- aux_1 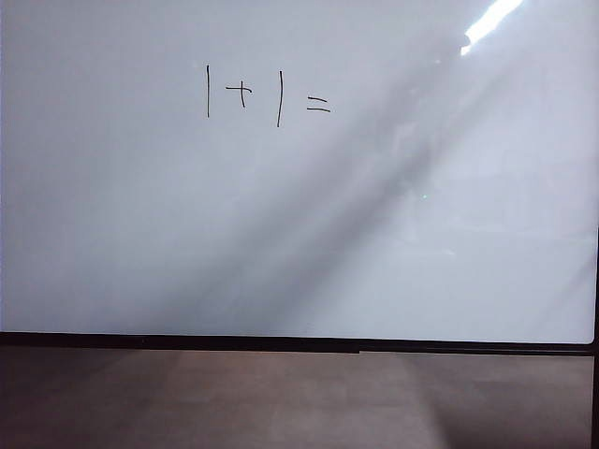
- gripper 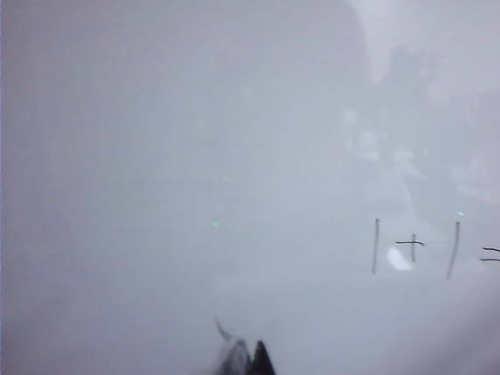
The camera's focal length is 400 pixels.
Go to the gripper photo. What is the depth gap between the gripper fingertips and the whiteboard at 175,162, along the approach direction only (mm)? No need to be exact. Looks like 299 millimetres.
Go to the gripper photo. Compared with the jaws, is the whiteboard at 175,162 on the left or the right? Going by the photo, left.
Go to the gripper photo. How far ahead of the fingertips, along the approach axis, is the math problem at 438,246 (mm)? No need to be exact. I'd say 309 millimetres.
